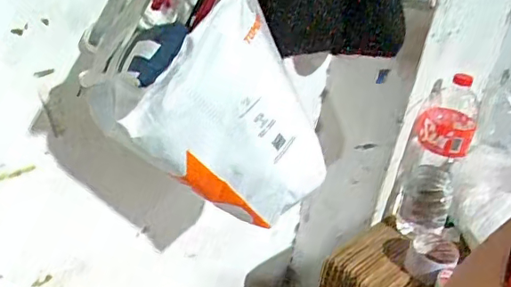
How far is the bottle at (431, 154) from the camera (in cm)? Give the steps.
Opposite edges: (462, 73), (410, 235)
Real size: about 30.4 cm
Size in pixels = sqrt((462 - 410)^2 + (235 - 73)^2) = 170 px
Focal length: about 540 px
Depth = focal length * real size / size in pixels = 540 * 30.4 / 170 = 96.6 cm
